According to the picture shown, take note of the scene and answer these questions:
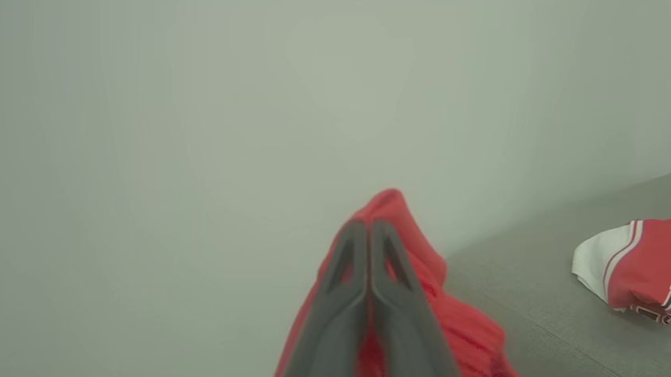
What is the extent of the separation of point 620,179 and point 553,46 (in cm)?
54.7

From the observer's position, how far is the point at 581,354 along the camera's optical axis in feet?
1.366

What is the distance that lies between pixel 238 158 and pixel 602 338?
1.714 ft

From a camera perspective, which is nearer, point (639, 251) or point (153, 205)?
point (639, 251)

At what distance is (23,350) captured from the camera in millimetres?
540

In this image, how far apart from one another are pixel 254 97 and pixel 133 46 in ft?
0.515

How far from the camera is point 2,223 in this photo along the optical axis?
0.486 metres

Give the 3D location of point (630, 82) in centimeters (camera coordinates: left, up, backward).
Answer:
(-75.7, 27.3, -90.5)

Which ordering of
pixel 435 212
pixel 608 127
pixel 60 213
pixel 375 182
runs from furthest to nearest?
pixel 608 127, pixel 435 212, pixel 375 182, pixel 60 213

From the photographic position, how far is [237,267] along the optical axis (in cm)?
63.1

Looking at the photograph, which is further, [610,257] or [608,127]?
[608,127]

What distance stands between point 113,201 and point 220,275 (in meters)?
0.189

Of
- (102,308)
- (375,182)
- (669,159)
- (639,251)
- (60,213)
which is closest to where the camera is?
(639,251)

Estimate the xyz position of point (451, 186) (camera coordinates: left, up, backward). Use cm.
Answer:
(-23.7, 0.3, -77.0)

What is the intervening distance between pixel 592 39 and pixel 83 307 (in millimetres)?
1061

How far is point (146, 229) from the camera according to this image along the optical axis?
0.557 metres

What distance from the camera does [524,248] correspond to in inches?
24.20

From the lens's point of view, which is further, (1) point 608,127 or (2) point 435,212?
(1) point 608,127

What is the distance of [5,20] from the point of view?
427 mm

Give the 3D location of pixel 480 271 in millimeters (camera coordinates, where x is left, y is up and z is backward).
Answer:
(-227, -132, -592)

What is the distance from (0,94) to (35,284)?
0.238 metres

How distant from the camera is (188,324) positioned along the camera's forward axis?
0.627 meters

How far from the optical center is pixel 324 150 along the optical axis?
2.069ft
